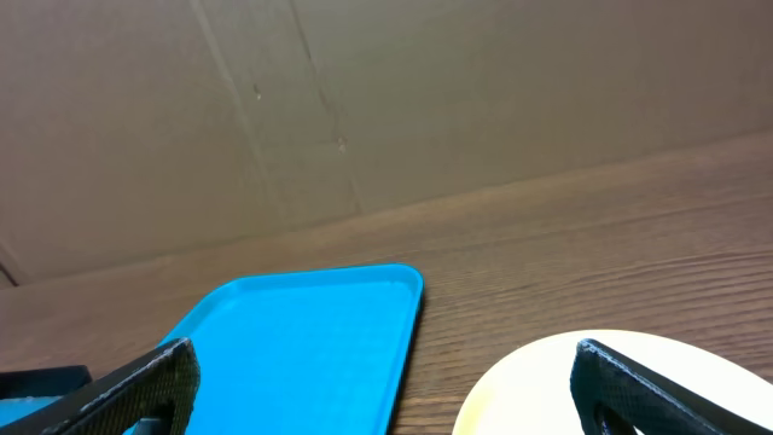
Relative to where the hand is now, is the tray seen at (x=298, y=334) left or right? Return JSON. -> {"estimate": "left"}
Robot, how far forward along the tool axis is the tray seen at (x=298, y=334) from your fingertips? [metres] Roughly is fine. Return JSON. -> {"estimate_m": 0.25}
